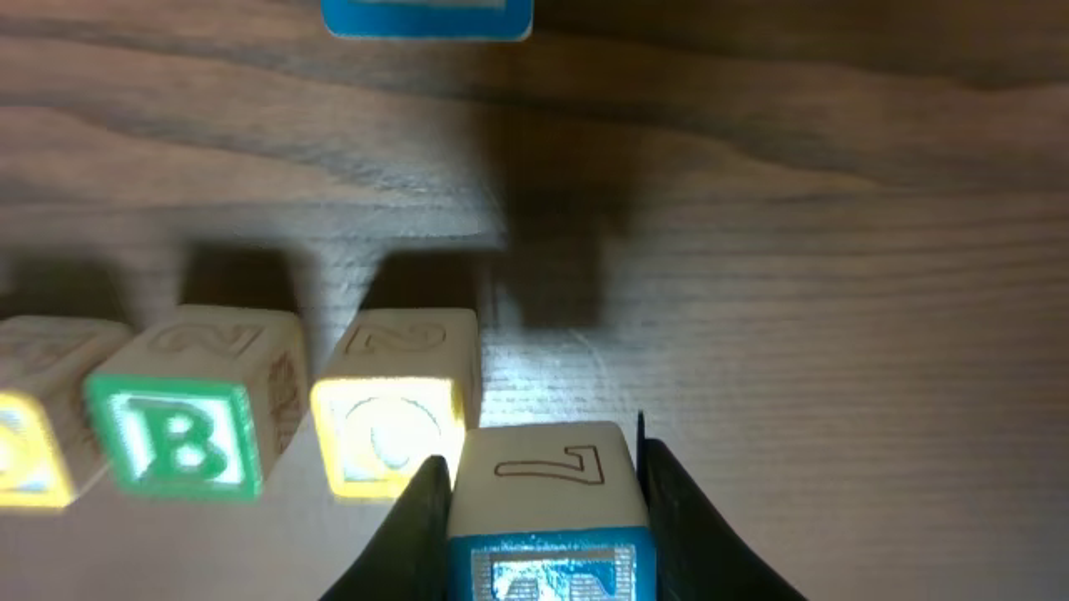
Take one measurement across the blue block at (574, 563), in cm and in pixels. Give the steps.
Real size: about 2.8 cm
Opposite edges: (450, 563), (653, 563)
Apparent size = 653 - 450 = 203 px
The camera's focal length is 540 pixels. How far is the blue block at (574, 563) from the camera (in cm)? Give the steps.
Depth = focal length * real size / apparent size = 540 * 2.8 / 203 = 7.4 cm
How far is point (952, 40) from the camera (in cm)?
10.6
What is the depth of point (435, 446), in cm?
10.9
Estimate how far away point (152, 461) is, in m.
0.110
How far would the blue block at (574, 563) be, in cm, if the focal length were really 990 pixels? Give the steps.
Depth = focal length * real size / apparent size = 990 * 2.8 / 203 = 13.7 cm
